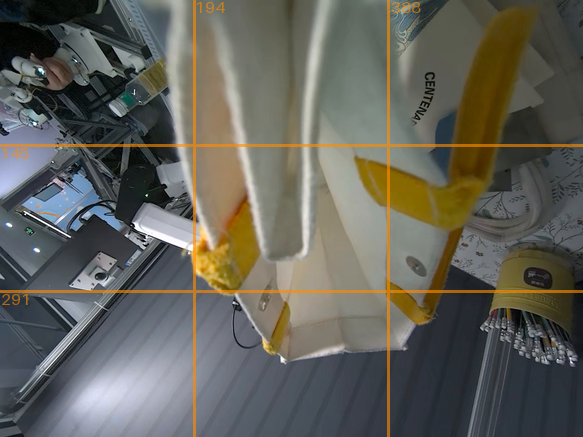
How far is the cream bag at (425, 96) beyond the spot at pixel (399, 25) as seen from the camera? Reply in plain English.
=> From the camera, the cream bag at (425, 96) is more distant than the spot at pixel (399, 25) by 5.4 cm.
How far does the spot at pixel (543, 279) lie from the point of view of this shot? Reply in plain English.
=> In this image, the depth of the spot at pixel (543, 279) is roughly 43.1 cm.
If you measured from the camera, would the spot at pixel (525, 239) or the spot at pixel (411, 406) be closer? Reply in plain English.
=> Between the spot at pixel (525, 239) and the spot at pixel (411, 406), the lens is nearest to the spot at pixel (525, 239).
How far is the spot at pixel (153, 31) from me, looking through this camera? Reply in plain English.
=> The spot at pixel (153, 31) has a depth from the camera of 68.0 cm.
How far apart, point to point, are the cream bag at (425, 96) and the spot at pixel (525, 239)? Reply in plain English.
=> Measured in 3D, the distance from the cream bag at (425, 96) to the spot at pixel (525, 239) is 38.3 cm.
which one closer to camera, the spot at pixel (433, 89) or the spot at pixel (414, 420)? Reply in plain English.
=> Between the spot at pixel (433, 89) and the spot at pixel (414, 420), the one that comes first in depth is the spot at pixel (433, 89).
